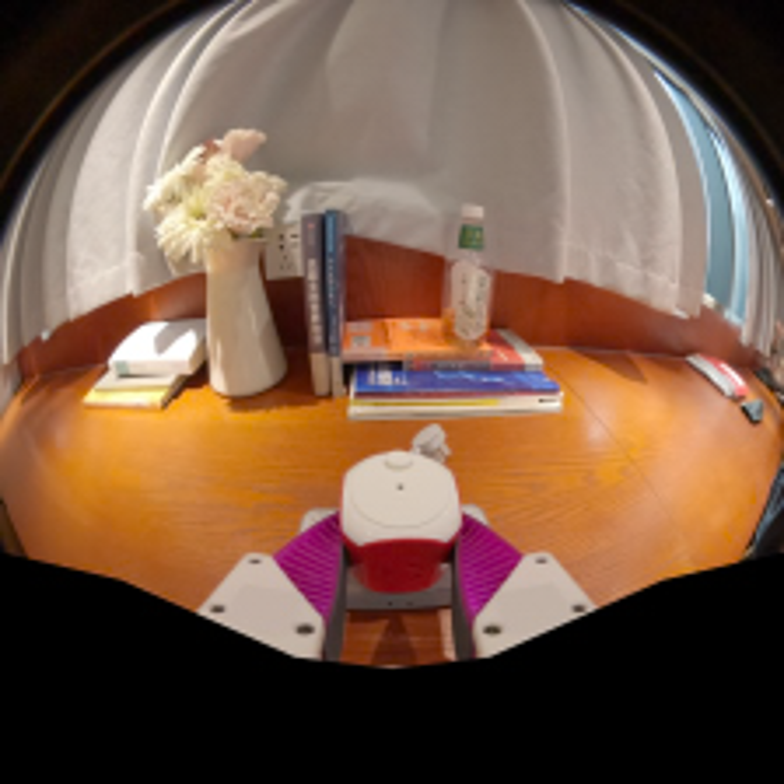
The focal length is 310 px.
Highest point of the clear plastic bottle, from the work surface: 9 in.
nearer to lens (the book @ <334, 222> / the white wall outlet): The book.
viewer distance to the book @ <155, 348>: 16 in.
